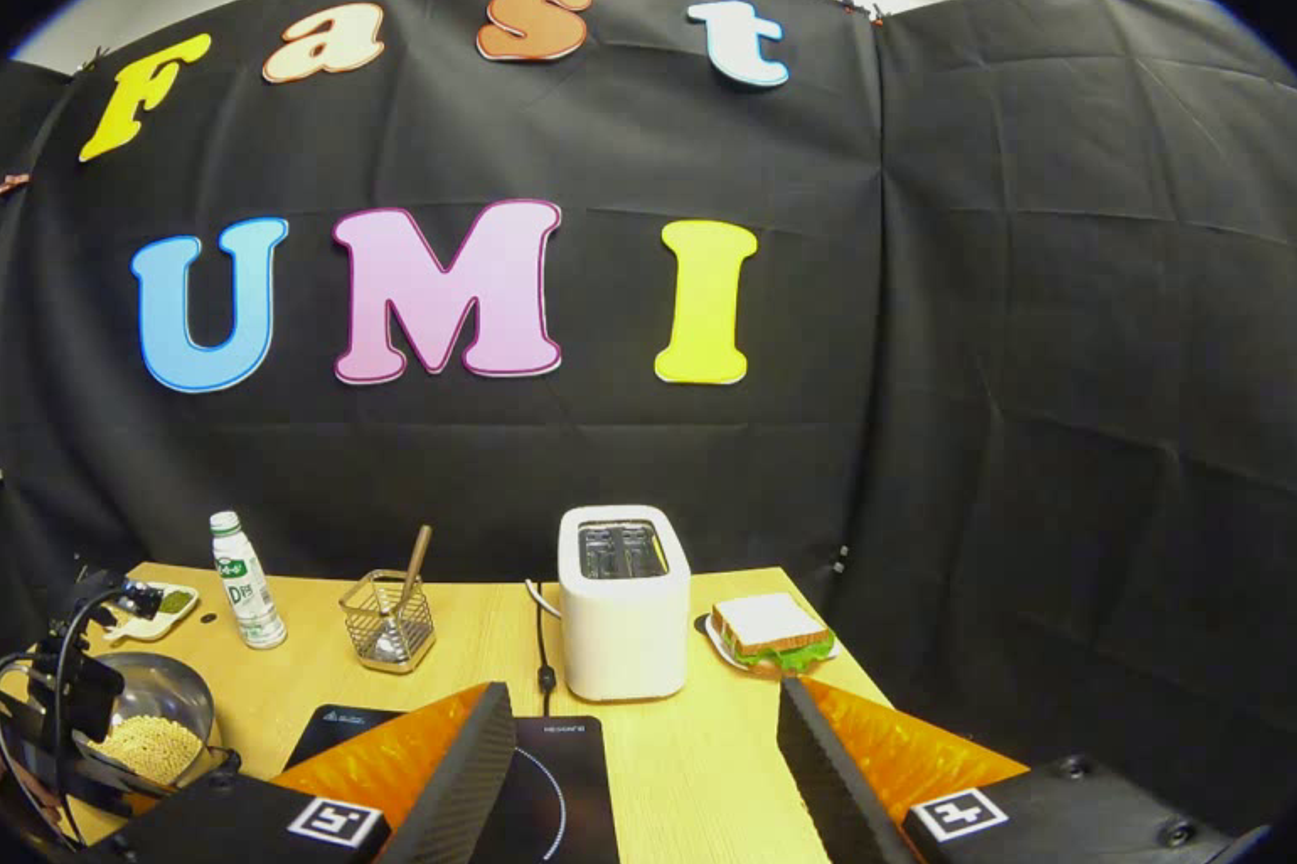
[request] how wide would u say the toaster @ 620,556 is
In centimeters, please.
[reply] About 12.2 cm
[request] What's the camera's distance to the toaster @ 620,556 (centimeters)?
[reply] About 58.9 cm
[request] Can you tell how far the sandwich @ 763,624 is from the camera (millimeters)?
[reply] About 595 mm
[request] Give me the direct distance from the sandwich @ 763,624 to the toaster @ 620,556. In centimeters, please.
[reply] About 19.4 cm
